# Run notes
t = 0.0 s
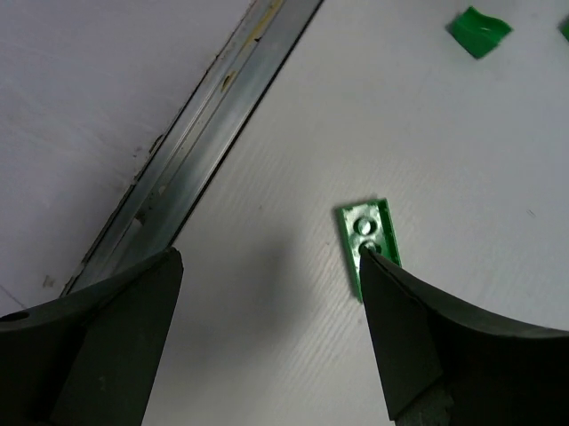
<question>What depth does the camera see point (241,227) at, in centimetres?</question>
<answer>Roughly 23.2 cm.</answer>
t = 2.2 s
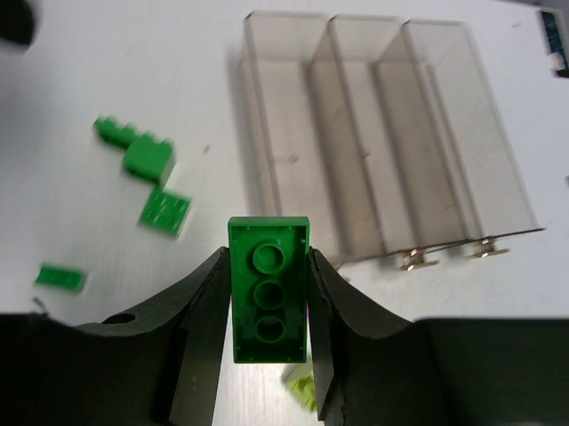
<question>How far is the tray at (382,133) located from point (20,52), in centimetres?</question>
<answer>Roughly 34.9 cm.</answer>
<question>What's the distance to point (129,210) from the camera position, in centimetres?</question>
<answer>Roughly 29.3 cm.</answer>
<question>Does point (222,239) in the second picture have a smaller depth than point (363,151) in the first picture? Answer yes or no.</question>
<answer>No.</answer>
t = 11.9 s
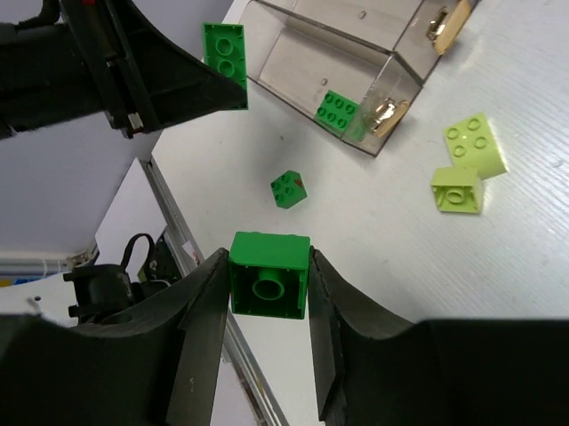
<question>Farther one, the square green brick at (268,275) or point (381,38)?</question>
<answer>Point (381,38).</answer>
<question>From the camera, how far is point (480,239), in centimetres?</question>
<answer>Roughly 27.6 cm.</answer>
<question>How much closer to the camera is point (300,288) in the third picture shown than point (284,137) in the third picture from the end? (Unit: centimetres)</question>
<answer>9.5 cm.</answer>
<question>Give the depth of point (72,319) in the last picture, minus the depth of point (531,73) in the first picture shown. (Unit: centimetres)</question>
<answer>14.2 cm.</answer>
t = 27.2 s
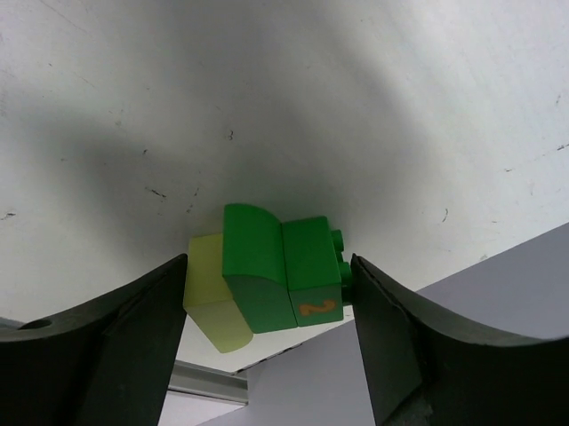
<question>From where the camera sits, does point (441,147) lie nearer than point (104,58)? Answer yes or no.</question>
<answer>No.</answer>
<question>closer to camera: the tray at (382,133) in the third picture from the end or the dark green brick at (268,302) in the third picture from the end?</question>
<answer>The dark green brick.</answer>
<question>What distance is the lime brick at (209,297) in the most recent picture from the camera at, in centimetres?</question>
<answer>Roughly 12.7 cm.</answer>
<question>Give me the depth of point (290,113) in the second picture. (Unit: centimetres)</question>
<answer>Roughly 35.2 cm.</answer>
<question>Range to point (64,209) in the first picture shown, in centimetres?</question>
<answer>Roughly 21.9 cm.</answer>
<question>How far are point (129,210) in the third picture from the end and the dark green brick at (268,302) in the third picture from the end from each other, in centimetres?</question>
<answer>Roughly 20.1 cm.</answer>
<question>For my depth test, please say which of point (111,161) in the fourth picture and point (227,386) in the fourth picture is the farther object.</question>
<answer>Point (227,386) in the fourth picture.</answer>
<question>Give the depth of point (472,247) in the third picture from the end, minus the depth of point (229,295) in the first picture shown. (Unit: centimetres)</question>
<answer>9.7 cm.</answer>
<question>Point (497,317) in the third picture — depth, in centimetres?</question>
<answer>Roughly 26.2 cm.</answer>
